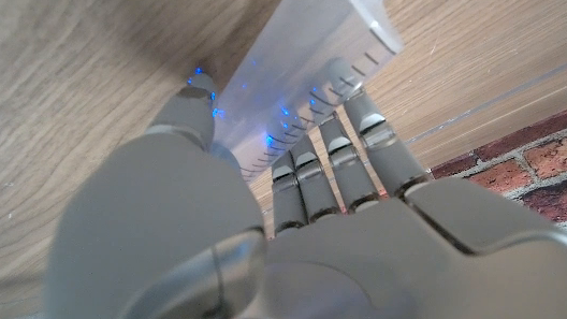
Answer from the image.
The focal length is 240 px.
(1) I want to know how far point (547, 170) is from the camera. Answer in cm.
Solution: 42.6 cm
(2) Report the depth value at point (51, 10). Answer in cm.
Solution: 9.3 cm
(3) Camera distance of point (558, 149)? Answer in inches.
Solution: 16.9 in
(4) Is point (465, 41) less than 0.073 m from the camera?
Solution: Nope
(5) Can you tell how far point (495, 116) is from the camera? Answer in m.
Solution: 0.356 m
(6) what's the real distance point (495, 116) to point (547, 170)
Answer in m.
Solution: 0.196 m
